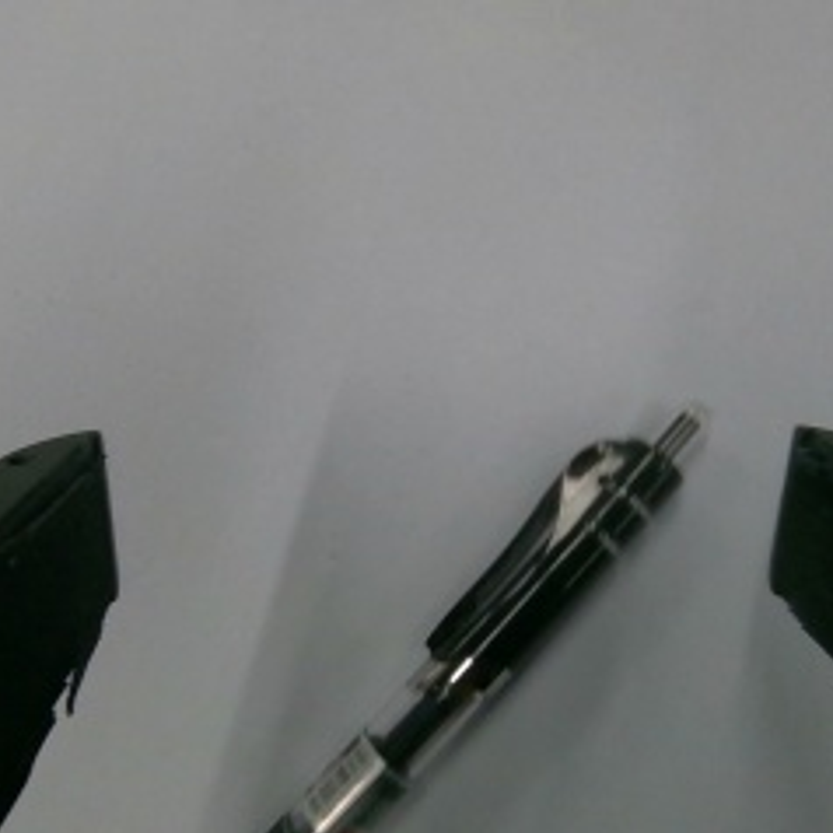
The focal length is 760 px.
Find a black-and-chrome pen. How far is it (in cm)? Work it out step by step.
Position in the image: (617, 481)
Opposite edges: (458, 603), (524, 660)
Apparent size = √((524 - 458)² + (660 - 603)²) = 87 px
Real size ≈ 1.4 cm
Depth = focal length × real size / apparent size = 760 × 1.4 / 87 = 12.2 cm
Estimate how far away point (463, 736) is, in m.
0.130
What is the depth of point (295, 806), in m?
0.125
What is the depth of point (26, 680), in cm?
7.5
